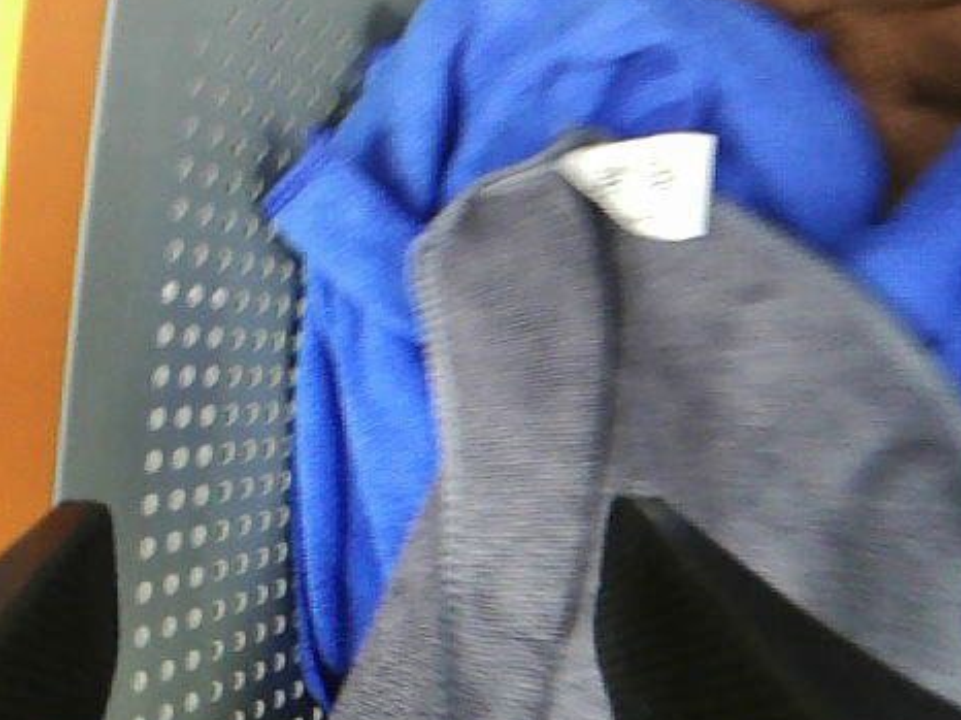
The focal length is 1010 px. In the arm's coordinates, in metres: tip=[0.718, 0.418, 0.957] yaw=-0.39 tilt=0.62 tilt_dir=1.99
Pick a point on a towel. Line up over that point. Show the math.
Towel: at (687, 475)
Spot straight below the gripper: (611, 464)
Error right in the image ≈ 0.018 m
Error up in the image ≈ -0.001 m
Image right, in the arm's axes = (cos(yaw), sin(yaw)) = (cos(-0.39), sin(-0.39)) = (0.925, -0.380)
Image up, in the arm's axes = (-sin(yaw), cos(yaw)) = (0.380, 0.925)
Move = error right × image right + error up × image up = 0.018 × (0.925, -0.380) + (-0.001) × (0.380, 0.925) = (0.016, -0.008) m
New position = tip + move = (0.718, 0.418) + (0.016, -0.008) = (0.734, 0.410) m
Length of the move = √(0.016² + (-0.008)²) = 0.018 m
Lined up before moving (within 0.02 m)? 0.018 < 0.02, so yes
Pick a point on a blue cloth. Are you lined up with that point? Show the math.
Blue cloth: at (568, 83)
Spot straight below the gripper: (611, 464)
Error right in the image ≈ -0.013 m
Error up in the image ≈ 0.098 m
Image right, in the arm's axes = (cos(yaw), sin(yaw)) = (cos(-0.39), sin(-0.39)) = (0.925, -0.380)
Image up, in the arm's axes = (-sin(yaw), cos(yaw)) = (0.380, 0.925)
Move = error right × image right + error up × image up = -0.013 × (0.925, -0.380) + 0.098 × (0.380, 0.925) = (0.025, 0.096) m
New position = tip + move = (0.718, 0.418) + (0.025, 0.096) = (0.743, 0.514) m
Length of the move = √(0.025² + 0.096²) = 0.099 m
Lined up (within 0.02 m)? 0.099 ≥ 0.02, so no
